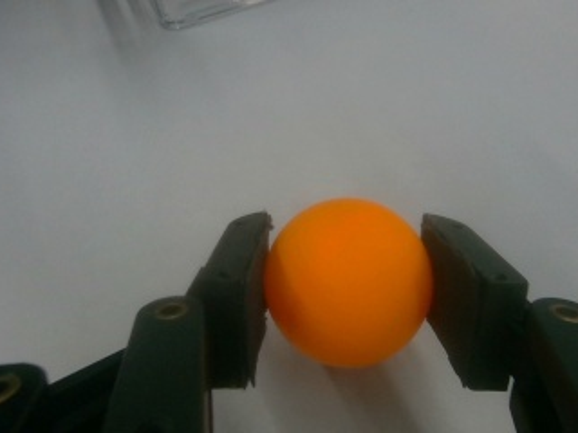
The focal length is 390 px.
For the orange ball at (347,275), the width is 3.5 centimetres.
